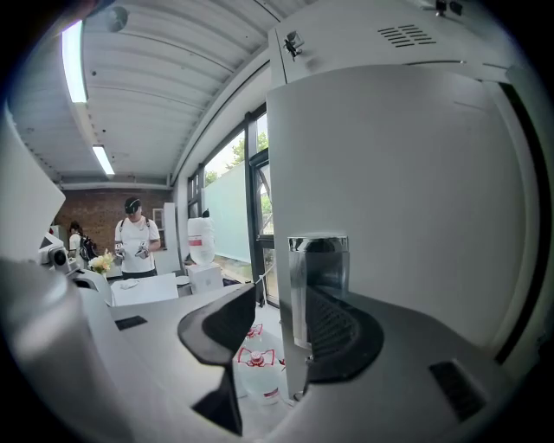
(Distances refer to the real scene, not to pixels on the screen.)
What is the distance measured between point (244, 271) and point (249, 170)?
124.6cm

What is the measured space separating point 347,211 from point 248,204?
4.161 ft

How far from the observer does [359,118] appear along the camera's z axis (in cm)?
9.8

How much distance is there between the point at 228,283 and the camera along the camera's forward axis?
155.7cm

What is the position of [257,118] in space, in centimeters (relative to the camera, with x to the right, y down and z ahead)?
(-25.6, -124.6, 136.1)

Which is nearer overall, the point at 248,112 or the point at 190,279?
the point at 190,279

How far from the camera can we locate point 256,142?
1.364 metres

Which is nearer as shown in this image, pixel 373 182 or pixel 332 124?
pixel 373 182

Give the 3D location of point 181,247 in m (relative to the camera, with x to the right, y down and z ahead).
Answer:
(-2.446, 0.703, 2.816)

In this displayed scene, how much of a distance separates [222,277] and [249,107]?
195.9cm

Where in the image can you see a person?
[133,246]

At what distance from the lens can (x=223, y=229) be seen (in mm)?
1886

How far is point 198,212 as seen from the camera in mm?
2422

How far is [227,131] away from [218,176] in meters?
0.727

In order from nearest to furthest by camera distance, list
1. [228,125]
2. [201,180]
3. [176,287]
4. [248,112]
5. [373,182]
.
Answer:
[373,182] → [176,287] → [248,112] → [228,125] → [201,180]

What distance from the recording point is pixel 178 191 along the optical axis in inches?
111.35

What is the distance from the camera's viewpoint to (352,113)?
101 millimetres

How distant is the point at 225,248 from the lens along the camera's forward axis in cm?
189.9
